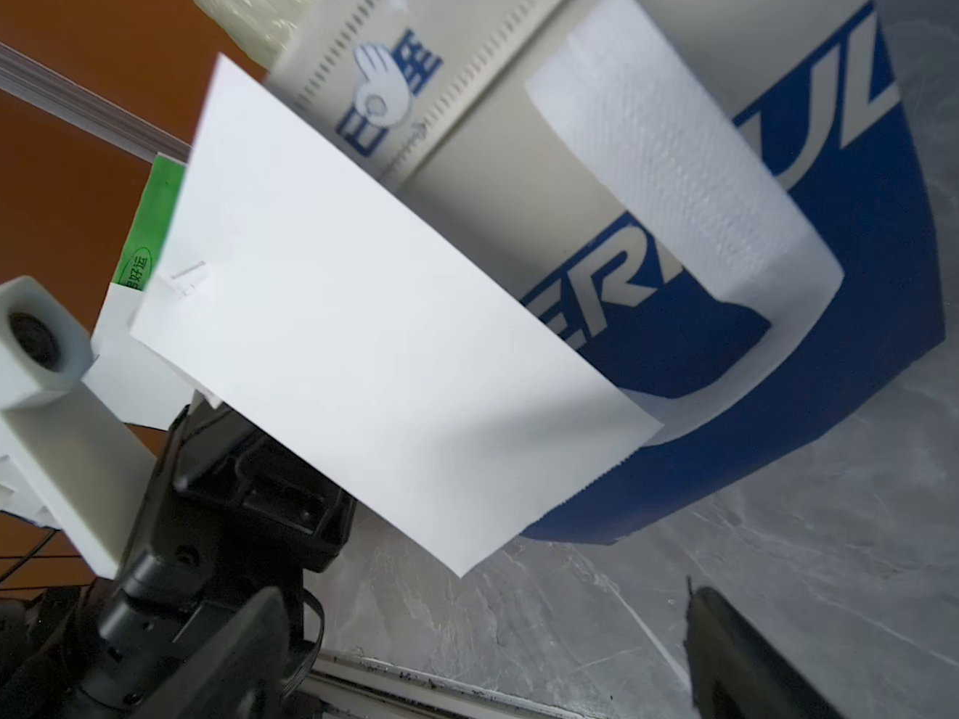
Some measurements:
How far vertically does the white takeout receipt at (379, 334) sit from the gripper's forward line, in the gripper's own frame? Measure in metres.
0.028 meters up.
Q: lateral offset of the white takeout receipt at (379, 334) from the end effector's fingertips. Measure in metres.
0.031 meters to the left.
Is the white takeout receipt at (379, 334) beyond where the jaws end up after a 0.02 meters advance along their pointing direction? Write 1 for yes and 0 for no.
1
